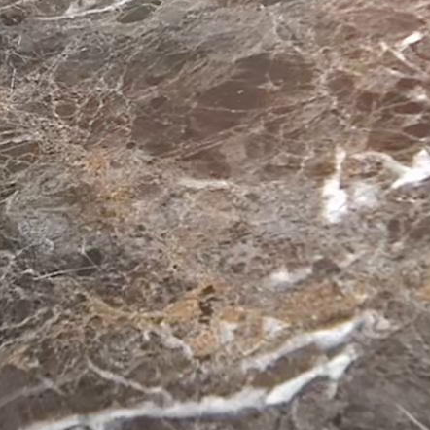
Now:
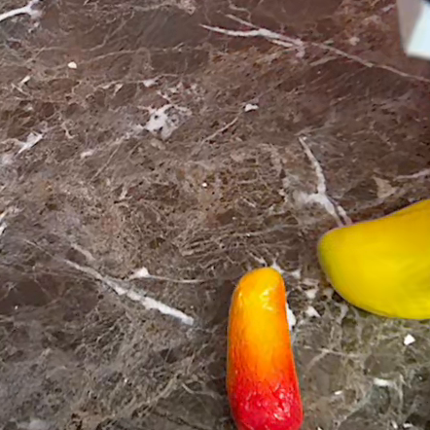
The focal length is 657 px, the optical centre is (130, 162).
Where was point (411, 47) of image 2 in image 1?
out of view
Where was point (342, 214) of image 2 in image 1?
out of view
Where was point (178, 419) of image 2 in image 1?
out of view
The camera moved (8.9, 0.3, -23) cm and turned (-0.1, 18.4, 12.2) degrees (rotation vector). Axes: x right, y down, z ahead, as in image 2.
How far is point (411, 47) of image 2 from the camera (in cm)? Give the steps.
Match in image 1: out of view, so can't triangulate
Estimated depth ~ 22.0 cm
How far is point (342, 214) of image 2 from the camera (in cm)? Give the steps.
Match in image 1: out of view, so can't triangulate
Estimated depth ~ 40.4 cm
